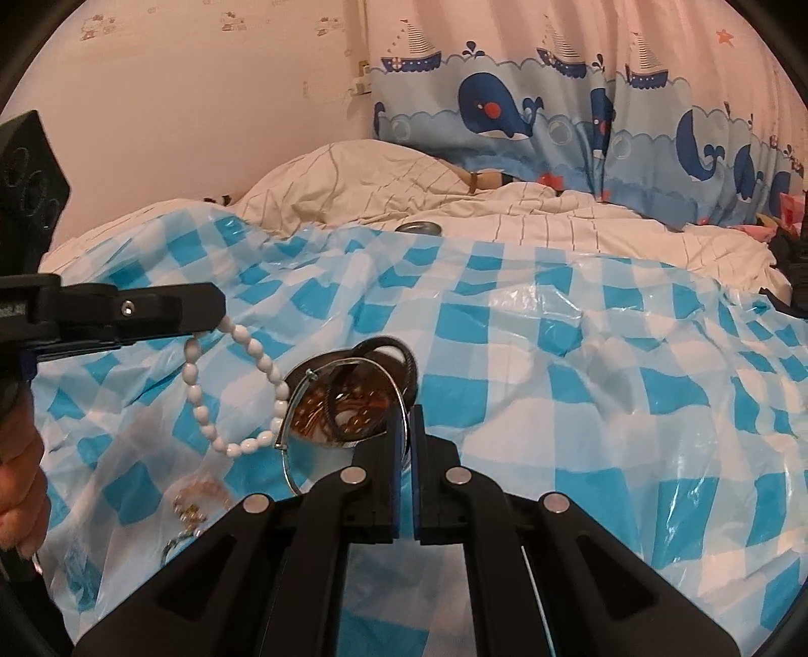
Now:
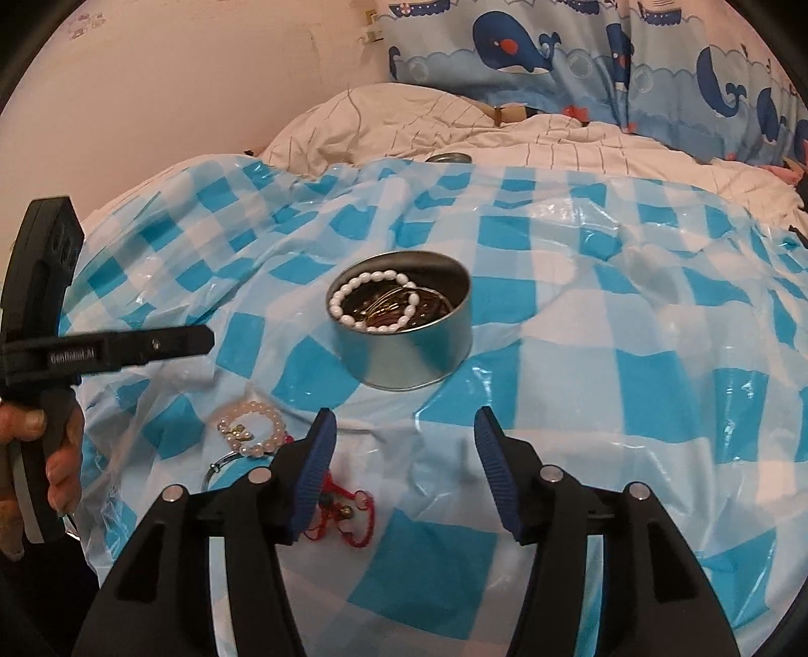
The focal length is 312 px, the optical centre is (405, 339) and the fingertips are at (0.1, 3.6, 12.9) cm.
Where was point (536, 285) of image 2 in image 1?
[488, 386]
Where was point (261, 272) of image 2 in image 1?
[221, 345]
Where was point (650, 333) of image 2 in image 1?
[597, 448]
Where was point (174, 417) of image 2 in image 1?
[134, 483]
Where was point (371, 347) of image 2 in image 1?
[313, 454]
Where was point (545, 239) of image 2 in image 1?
[504, 330]
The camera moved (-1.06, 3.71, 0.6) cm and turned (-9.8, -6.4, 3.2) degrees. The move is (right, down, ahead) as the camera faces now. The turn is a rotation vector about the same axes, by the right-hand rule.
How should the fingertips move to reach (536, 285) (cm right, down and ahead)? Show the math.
Match in image 1: (488, 386)
Lens distortion: too large to triangulate
Depth ≈ 24.4 cm
Right of the camera ≈ 11.1 cm
Down from the camera ≈ -4.5 cm
Offset = (right, down, depth) - fingertips = (11.1, -4.5, 24.4) - (0.1, 3.6, 12.9) = (11.0, -8.1, 11.5) cm
Between the fingers? no
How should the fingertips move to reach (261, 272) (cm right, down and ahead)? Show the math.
Match in image 1: (221, 345)
Lens distortion: too large to triangulate
Depth ≈ 29.9 cm
Right of the camera ≈ -15.2 cm
Down from the camera ≈ -7.1 cm
Offset = (right, down, depth) - fingertips = (-15.2, -7.1, 29.9) - (0.1, 3.6, 12.9) = (-15.3, -10.7, 17.0) cm
Between the fingers? no
